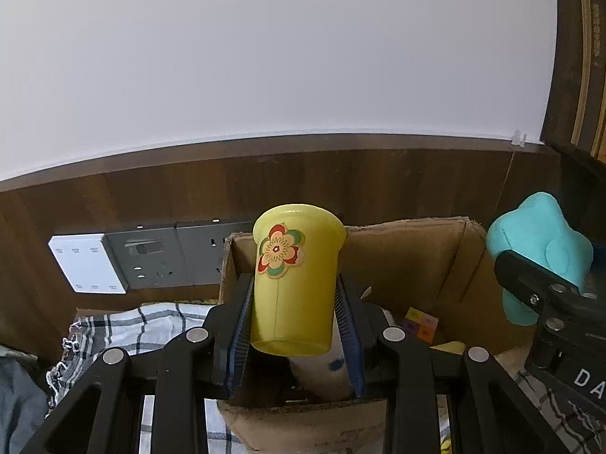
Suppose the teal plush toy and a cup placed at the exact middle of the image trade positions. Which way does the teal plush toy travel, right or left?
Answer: left
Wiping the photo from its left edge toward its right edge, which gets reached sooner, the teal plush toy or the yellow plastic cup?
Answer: the yellow plastic cup
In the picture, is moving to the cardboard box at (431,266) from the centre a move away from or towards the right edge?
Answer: towards
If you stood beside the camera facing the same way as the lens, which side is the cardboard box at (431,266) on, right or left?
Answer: right
